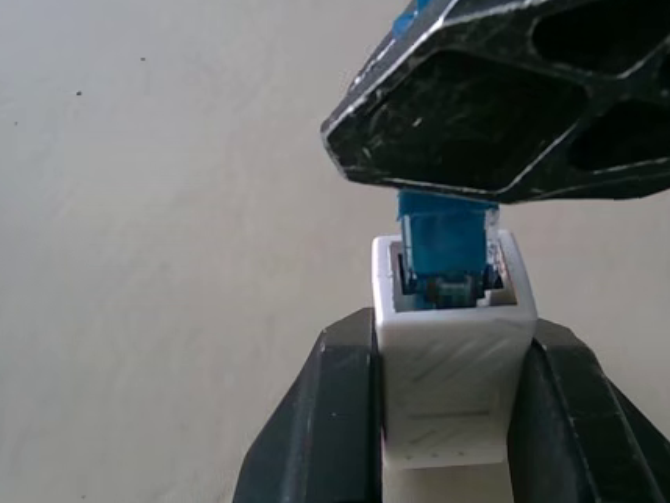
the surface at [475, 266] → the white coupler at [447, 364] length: 1.4 cm.
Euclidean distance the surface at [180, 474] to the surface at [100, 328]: 3.3 cm.
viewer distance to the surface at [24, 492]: 9.9 cm.
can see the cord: 0.
